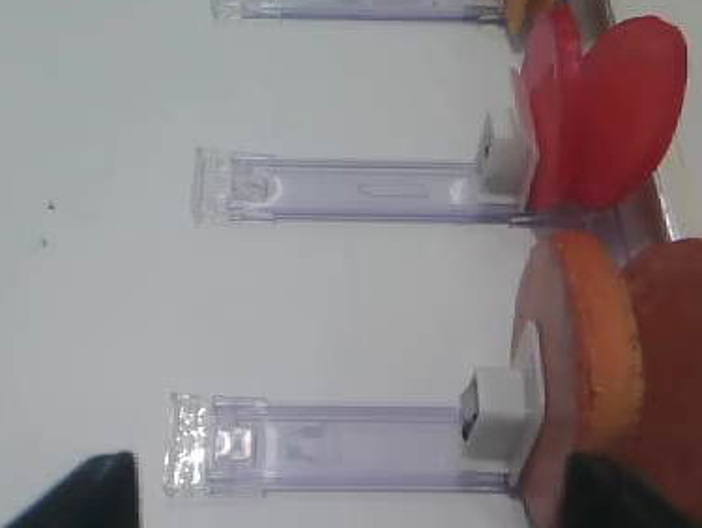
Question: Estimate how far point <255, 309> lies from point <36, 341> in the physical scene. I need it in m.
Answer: 0.087 metres

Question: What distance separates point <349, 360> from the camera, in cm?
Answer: 36.5 centimetres

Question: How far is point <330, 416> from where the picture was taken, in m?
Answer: 0.349 metres

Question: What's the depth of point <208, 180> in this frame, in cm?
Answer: 41.7 centimetres

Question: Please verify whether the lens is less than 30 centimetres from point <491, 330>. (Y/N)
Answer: N

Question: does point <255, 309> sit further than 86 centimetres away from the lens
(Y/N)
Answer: N

